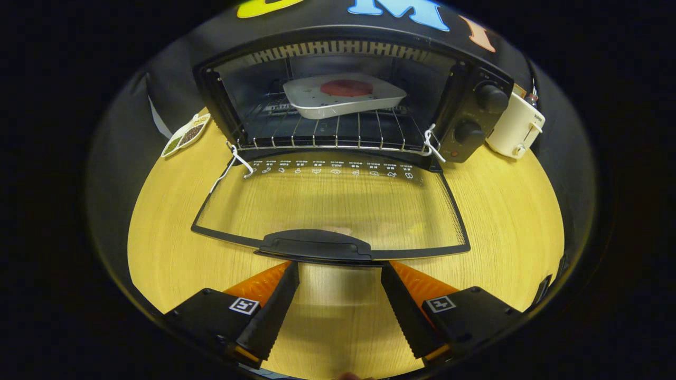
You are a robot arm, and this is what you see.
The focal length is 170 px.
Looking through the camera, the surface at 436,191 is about 19.8 cm away.
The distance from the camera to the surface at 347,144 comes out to 19.3 cm.
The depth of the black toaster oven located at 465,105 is 11.8 cm.
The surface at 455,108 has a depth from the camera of 12.6 cm.
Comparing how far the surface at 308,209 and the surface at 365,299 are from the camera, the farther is the surface at 308,209.
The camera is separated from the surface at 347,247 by 12.4 cm.
